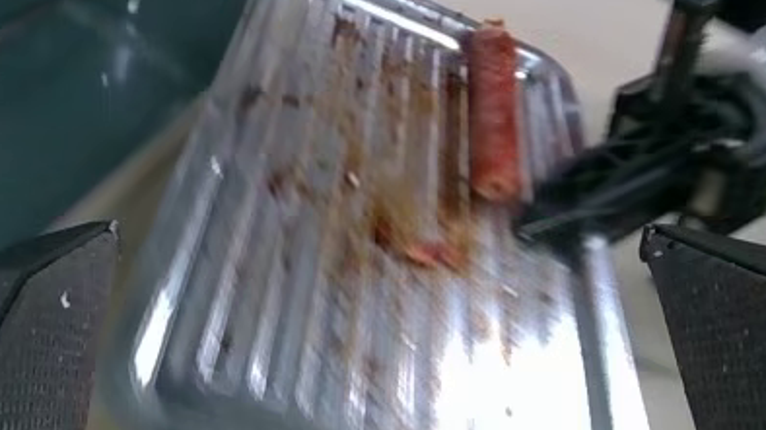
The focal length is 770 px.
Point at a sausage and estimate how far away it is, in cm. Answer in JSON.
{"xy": [492, 47], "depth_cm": 31.2}
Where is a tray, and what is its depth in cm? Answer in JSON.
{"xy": [457, 403], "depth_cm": 20.6}
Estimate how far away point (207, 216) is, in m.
0.22
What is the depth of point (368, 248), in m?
0.24
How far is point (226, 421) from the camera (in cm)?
17.9
